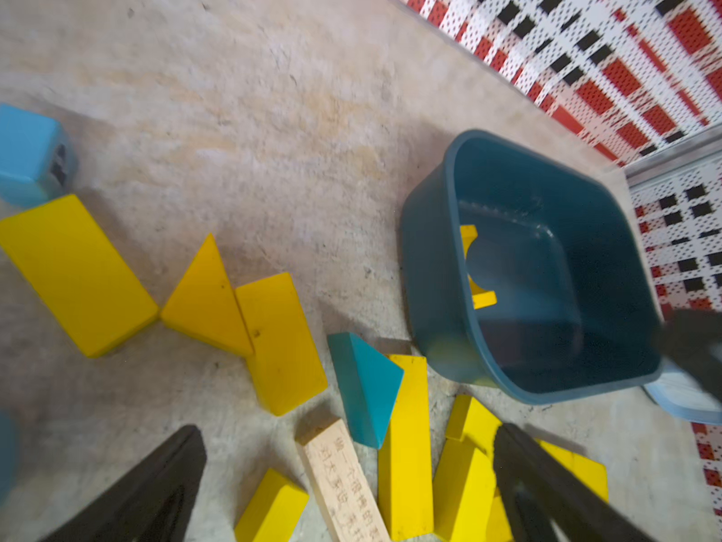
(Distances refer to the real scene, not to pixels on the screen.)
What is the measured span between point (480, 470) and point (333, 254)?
15.5 cm

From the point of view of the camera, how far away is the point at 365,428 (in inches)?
6.33

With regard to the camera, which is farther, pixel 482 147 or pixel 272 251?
pixel 482 147

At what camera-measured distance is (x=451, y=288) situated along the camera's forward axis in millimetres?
171

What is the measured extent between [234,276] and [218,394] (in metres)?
0.058

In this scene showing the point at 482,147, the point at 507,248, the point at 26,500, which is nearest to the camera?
the point at 26,500

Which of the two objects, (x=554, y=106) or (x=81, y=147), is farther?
(x=554, y=106)

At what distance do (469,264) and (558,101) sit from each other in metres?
0.384

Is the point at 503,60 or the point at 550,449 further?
the point at 503,60

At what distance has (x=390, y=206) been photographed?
0.790 feet

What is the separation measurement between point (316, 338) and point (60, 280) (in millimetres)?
120

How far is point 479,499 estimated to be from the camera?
18.5cm

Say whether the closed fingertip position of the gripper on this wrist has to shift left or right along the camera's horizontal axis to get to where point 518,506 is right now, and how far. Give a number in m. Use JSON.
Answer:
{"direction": "right", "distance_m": 0.047}

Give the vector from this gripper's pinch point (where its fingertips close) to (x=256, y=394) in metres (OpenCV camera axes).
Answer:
(-0.050, 0.011, 0.061)

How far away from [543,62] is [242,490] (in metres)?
0.567

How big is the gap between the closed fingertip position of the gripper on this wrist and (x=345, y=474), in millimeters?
79

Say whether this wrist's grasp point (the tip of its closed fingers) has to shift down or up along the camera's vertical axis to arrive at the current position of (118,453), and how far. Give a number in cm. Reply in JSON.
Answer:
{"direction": "down", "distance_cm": 2.3}

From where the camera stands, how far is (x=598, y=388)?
205 millimetres

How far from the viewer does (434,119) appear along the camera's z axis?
300mm

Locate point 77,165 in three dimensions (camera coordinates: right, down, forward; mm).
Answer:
(-137, -48, 140)

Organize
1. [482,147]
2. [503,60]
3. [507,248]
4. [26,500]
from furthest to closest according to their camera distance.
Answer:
1. [503,60]
2. [507,248]
3. [482,147]
4. [26,500]

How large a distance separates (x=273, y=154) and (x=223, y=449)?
162mm

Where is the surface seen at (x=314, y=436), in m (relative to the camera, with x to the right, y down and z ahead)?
(-0.024, 0.080, 0.156)

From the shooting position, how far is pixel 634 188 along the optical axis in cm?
59.7

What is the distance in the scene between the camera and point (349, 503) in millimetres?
155

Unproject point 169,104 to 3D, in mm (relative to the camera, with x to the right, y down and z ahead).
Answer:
(-111, -90, 170)

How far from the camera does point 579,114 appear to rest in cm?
49.8
